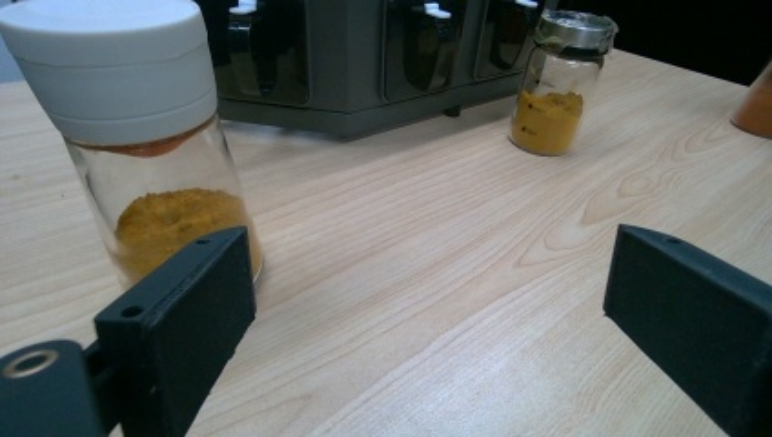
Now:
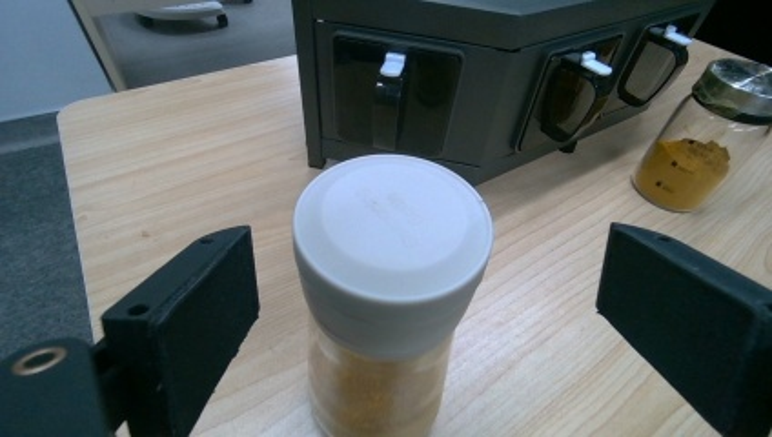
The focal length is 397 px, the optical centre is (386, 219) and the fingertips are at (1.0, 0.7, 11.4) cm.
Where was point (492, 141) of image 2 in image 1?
[354, 85]
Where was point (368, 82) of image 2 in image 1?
[221, 31]
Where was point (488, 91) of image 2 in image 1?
[335, 27]
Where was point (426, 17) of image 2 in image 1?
out of view
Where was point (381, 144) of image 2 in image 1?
[245, 90]
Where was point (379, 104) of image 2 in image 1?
[237, 52]
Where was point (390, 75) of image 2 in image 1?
[240, 13]
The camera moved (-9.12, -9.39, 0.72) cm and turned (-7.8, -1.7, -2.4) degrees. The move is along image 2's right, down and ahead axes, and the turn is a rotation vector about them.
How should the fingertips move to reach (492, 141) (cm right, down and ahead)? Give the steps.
In image 1: (354, 85)
Lens distortion: small
Without the rotation = (354, 85) rotated by (7.8, 1.7, 2.4) degrees = (371, 21)
Parallax in x = 371 − 492 = -121 px
Pixels from centre = 371 − 386 = -15 px
Depth = (focal length × move right − pixels from centre × move ahead) ÷ parallax = (397 × (-9.12) − (-15) × 0.72) ÷ (-121) = (-3620.64 − (-10.8)) ÷ (-121) = -3609.84 ÷ (-121) = 29.8 cm
Right of the camera = (x − centre x) × depth ÷ focal length = (492 − 386) × 29.8 ÷ 397 = 8.0 cm
Down from the camera = (y − centre y) × depth ÷ focal length = (141 − 219) × 29.8 ÷ 397 = -5.9 cm
Offset = (right, down, depth) − fingertips = (8.0, -5.9, 29.8) − (1.0, 0.7, 11.4) = (7.0, -6.6, 18.4) cm
Would the fingertips close on that exact spot? no
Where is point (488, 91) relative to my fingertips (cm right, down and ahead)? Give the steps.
In image 1: (335, 27)
Lens distortion: small
Without the rotation = (335, 27) rotated by (7.8, 1.7, 2.4) degrees = (353, -46)
Parallax in y = -46 − 91 = -137 px
Pixels from centre = -46 − 219 = -265 px
Depth = (focal length × move down − pixels from centre × move ahead) ÷ parallax = (397 × (-9.39) − (-265) × 0.72) ÷ (-137) = (-3727.83 − (-190.8)) ÷ (-137) = -3537.03 ÷ (-137) = 25.8 cm
Right of the camera = (x − centre x) × depth ÷ focal length = (488 − 386) × 25.8 ÷ 397 = 6.6 cm
Down from the camera = (y − centre y) × depth ÷ focal length = (91 − 219) × 25.8 ÷ 397 = -8.3 cm
Offset = (right, down, depth) − fingertips = (6.6, -8.3, 25.8) − (1.0, 0.7, 11.4) = (5.6, -9.0, 14.4) cm
Would the fingertips close on that exact spot? no
